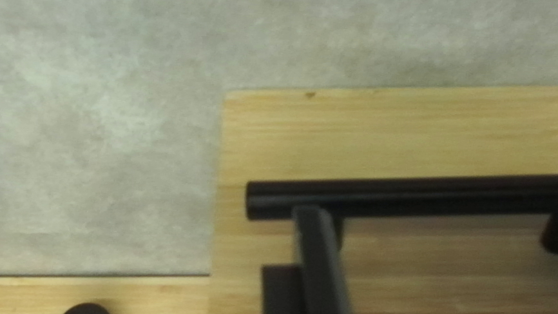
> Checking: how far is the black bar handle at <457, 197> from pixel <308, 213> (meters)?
0.100m
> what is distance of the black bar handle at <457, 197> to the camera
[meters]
0.225m
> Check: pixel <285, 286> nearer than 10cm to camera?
No
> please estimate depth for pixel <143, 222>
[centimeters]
37.0cm
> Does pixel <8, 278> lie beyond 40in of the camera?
No
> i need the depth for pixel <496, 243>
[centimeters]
25.2cm
